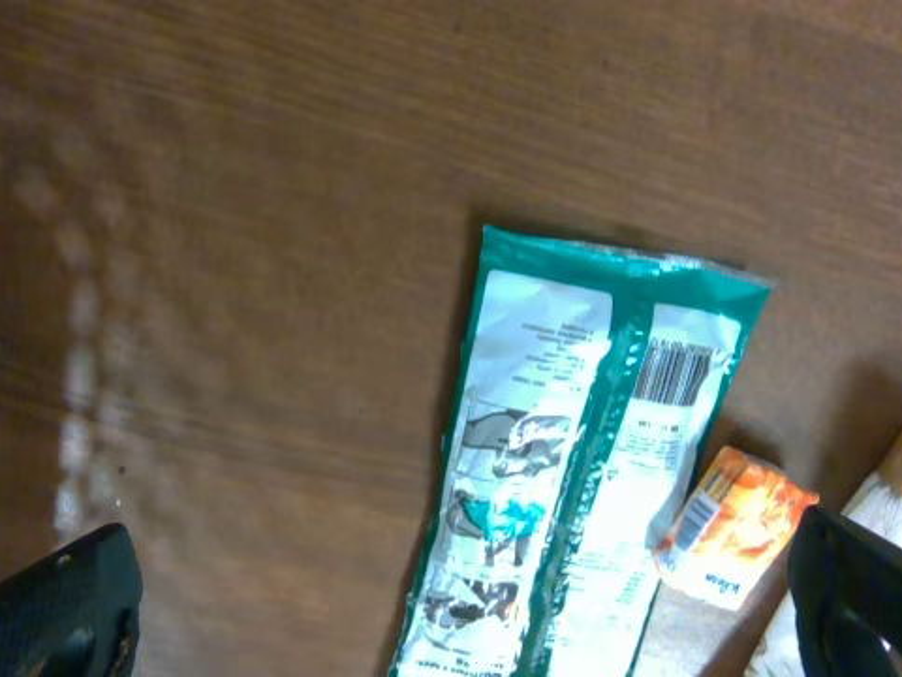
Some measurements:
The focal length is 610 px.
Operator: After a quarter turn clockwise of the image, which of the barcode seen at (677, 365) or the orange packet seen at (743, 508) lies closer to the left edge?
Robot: The orange packet
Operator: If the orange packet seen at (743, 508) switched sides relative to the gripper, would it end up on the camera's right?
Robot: No
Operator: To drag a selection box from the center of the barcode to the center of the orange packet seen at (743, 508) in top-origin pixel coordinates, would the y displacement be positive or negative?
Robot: Positive
